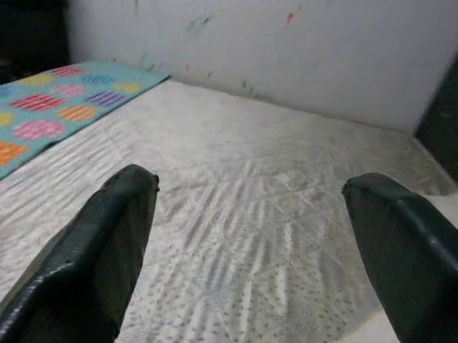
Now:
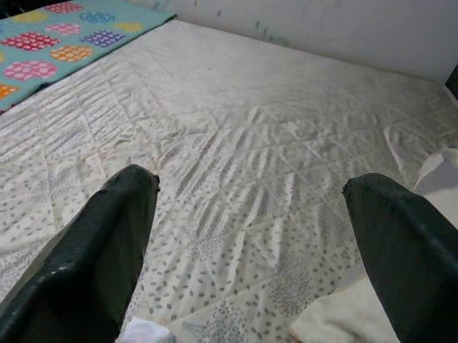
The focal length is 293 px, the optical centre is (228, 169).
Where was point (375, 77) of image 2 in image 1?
[353, 130]
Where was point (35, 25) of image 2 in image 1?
[40, 87]
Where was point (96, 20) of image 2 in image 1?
[97, 82]
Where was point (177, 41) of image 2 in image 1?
[173, 99]
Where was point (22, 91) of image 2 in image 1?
[31, 150]
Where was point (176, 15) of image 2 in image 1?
[170, 76]
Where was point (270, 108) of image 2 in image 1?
[262, 161]
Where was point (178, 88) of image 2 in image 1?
[177, 144]
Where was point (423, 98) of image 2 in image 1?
[397, 148]
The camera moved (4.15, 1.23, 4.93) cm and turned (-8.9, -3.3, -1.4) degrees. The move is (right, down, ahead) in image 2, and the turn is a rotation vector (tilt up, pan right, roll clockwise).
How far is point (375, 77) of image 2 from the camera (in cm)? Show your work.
Match in image 1: (353, 130)
Lens distortion: small
Corrected for the turn = (353, 130) rotated by (8.9, 3.3, 1.4) degrees = (380, 84)
Disparity in y = 84 - 77 = 7 px, too small to triangulate
Depth by eye ≈ 112.4 cm
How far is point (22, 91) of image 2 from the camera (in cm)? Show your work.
Match in image 1: (31, 150)
Lens distortion: small
Corrected for the turn = (31, 150) rotated by (8.9, 3.3, 1.4) degrees = (51, 100)
Disparity in x = 51 - 22 = 29 px
Pixels from centre = 51 - 228 = -177 px
Depth = (focal length · move right - pixels from centre · move ahead) / disparity = (293 · 4.15 - (-177) · 4.93) / 29 = (1215.95 - (-872.61)) / 29 = 2088.56 / 29 = 72.0 cm
